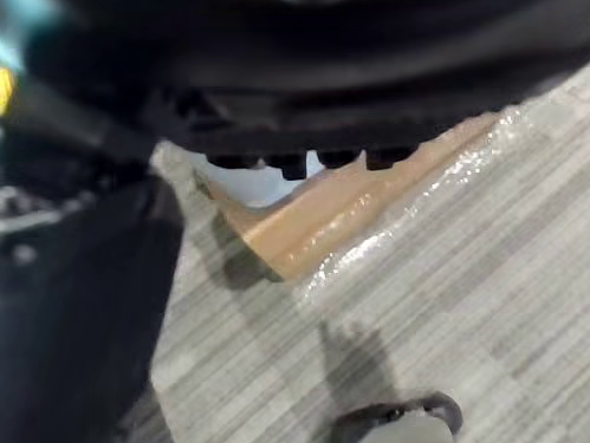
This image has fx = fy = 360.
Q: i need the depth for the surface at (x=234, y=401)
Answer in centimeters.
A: Roughly 61.9 centimeters.
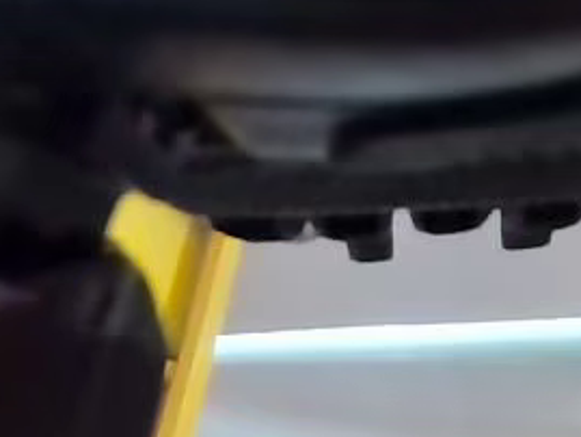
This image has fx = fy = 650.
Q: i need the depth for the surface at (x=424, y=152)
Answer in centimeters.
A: Roughly 6.3 centimeters.
